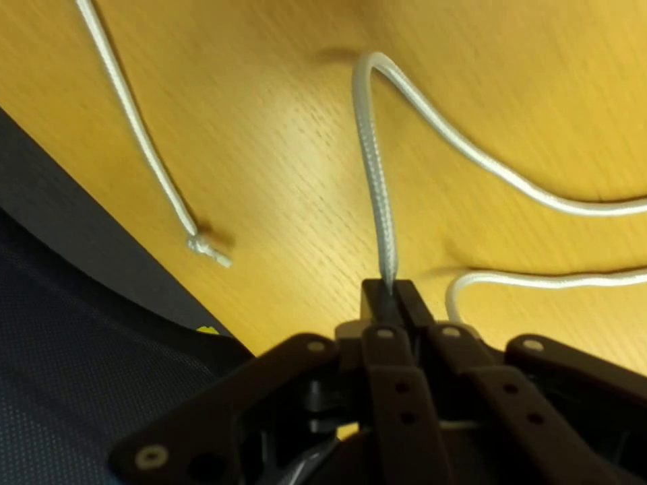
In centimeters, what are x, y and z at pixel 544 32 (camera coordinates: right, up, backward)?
(9.2, 8.8, -21.2)

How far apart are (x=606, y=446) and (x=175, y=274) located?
9.13 inches

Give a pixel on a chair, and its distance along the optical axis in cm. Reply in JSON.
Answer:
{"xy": [2, 378], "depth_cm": 31.3}

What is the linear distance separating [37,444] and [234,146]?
0.231m

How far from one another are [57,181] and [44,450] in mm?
182

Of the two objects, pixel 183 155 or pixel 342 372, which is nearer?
pixel 342 372

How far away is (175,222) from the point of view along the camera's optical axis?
267mm

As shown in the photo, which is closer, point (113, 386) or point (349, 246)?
point (349, 246)

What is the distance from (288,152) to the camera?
24.3 centimetres

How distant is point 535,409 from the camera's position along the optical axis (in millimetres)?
93

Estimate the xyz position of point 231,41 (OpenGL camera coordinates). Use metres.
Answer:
(-0.040, 0.088, -0.214)

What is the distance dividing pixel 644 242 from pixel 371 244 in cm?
14.3

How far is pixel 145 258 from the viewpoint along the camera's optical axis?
0.391 m

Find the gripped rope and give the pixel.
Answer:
[374, 161]

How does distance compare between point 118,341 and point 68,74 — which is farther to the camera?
point 118,341

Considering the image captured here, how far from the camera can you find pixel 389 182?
251mm

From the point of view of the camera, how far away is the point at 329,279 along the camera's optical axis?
0.289 m

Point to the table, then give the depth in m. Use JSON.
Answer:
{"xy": [284, 168], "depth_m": 0.248}

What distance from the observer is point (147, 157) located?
9.41 inches

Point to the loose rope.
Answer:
(139, 127)

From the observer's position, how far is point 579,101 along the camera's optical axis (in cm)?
22.7
